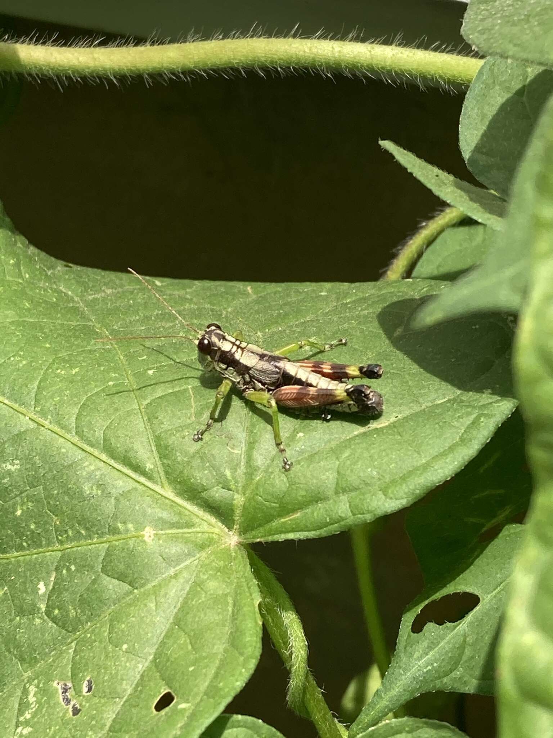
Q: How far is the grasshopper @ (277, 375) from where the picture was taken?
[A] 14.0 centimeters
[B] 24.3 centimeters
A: [A] 14.0 centimeters
